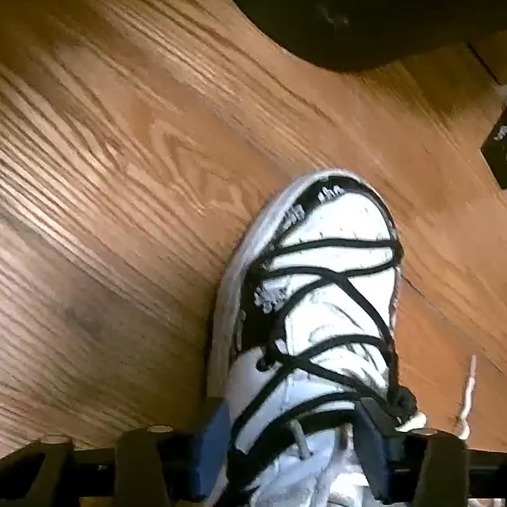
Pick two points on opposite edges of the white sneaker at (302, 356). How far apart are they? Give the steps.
Actual span ~ 9.0 cm
Opposite edges: (209, 361), (394, 352)
Apparent span = sqrt((394 - 209)**2 + (361 - 352)**2) = 185 px
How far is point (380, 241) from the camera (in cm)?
25.0
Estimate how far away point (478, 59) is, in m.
0.498
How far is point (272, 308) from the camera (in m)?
0.214
